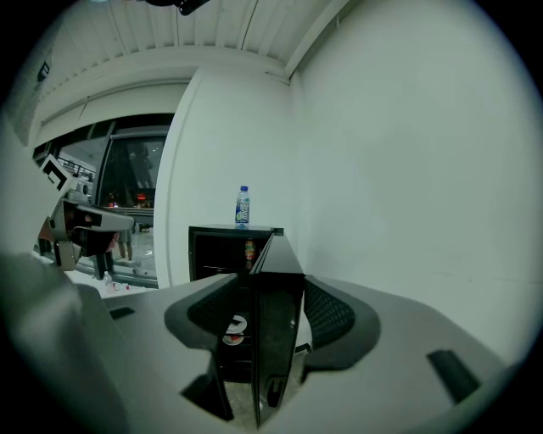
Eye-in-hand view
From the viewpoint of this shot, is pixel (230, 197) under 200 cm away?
Yes.
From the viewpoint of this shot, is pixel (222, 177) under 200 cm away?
Yes.
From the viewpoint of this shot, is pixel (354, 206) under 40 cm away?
No.
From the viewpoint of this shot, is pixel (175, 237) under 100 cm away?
Yes.
